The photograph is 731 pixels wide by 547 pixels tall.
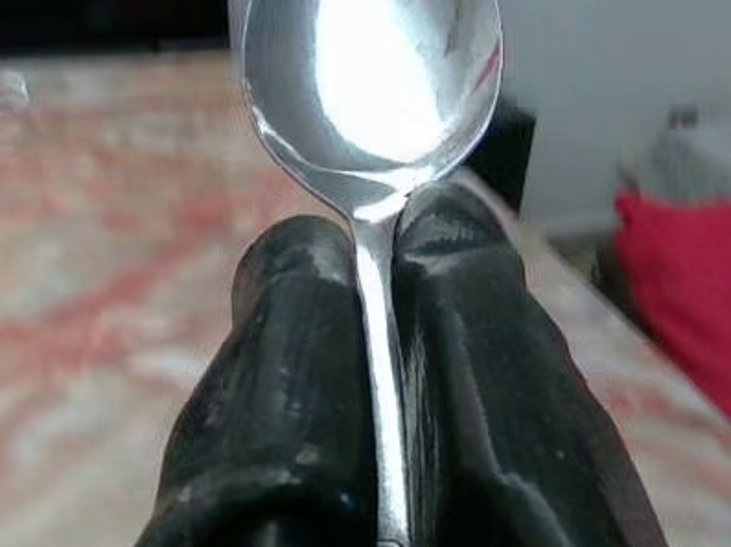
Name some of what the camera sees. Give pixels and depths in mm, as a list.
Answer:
- polished steel spoon (374, 28): 115 mm

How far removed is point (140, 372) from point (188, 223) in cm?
14.5

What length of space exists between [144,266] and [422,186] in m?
0.31

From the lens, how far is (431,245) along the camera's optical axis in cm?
8.7

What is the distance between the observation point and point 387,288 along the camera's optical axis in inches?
3.90

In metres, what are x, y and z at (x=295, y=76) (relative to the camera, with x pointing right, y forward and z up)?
(-0.011, 0.115, 0.030)

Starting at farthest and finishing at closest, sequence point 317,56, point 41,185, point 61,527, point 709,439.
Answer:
point 41,185
point 709,439
point 61,527
point 317,56

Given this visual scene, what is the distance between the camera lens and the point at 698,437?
11.78 inches

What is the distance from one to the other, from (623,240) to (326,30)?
69.7 centimetres

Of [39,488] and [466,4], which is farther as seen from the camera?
[39,488]

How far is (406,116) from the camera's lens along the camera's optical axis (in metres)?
0.11

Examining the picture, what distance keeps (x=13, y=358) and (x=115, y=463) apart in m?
0.09

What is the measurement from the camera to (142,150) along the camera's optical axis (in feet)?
1.75

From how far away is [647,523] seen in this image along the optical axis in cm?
7.0

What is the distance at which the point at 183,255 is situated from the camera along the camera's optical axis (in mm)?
399

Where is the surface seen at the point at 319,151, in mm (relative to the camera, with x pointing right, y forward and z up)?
(-7, 112, 18)

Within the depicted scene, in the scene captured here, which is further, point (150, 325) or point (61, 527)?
point (150, 325)

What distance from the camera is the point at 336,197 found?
11.2 cm
